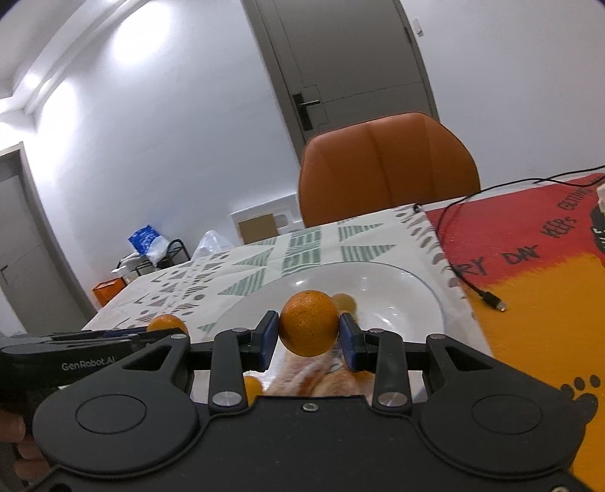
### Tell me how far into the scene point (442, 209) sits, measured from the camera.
Around 0.432 metres

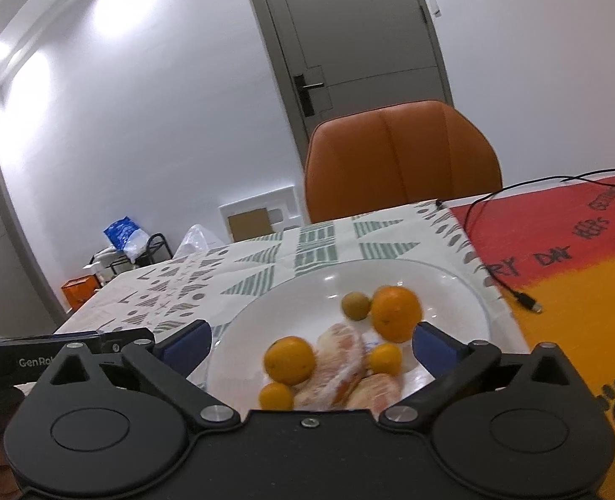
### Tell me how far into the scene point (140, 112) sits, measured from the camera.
Around 1.615 metres

